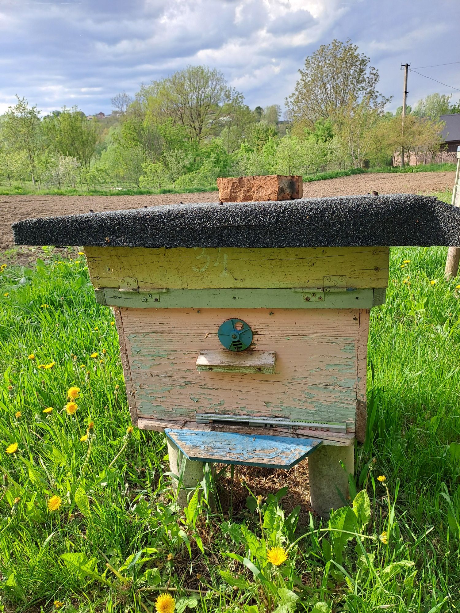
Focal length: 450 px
Input: Please, the length of the blue landing board? Round it. Answer in a sentence.
Output: End to end, the blue landing board spans about 31 centimetres.
Input: How long is the weathered wood plank at 237,266, measured along its longest visible side? Round it. Answer in a sentence.
Output: The object referred to as the weathered wood plank at 237,266 is roughly 59 centimetres long.
Input: Where along the depth axis is the weathered wood plank at 237,266, counting from the camera? Round it. Answer in a sentence.
Output: The weathered wood plank at 237,266 appears at a camera distance of 89 centimetres.
Input: What would the green painted trim at 235,299 measure tip to tip? Round it. Answer in a sentence.
Output: The object referred to as the green painted trim at 235,299 is roughly 58 centimetres long.
Input: distance the wooden beehive body at 279,323 and the red brick at 259,188
Round it. Answer in a sentence.
Output: The direct distance between the wooden beehive body at 279,323 and the red brick at 259,188 works out to 29 centimetres.
Input: At what distance from the camera does the green painted trim at 235,299 appear? Round it. Answer in a sentence.
Output: By my estimate, the green painted trim at 235,299 is 92 centimetres from the camera.
Input: Work out how far the blue landing board is from the camera's viewpoint. Round it. Answer in a sentence.
Output: The depth at the blue landing board is 95 centimetres.
